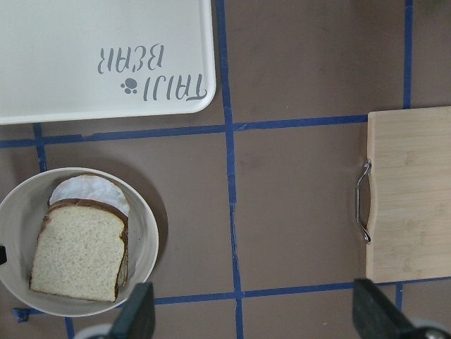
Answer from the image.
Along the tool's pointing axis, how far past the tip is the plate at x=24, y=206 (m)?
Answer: approximately 0.275 m
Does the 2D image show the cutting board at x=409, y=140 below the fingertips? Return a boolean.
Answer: false
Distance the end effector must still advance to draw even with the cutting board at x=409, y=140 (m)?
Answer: approximately 0.277 m
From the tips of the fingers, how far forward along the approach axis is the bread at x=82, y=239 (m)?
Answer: approximately 0.235 m
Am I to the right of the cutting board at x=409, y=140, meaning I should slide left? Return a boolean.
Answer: false
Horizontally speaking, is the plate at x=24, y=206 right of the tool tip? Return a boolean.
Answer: false
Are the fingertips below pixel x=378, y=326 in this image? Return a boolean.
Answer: false
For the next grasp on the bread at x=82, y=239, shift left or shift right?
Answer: left
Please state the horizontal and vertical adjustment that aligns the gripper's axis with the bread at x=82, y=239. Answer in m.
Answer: left: 0.189 m, down: 0.054 m
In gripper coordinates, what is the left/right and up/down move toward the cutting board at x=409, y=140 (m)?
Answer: right: 0.226 m, up: 0.065 m
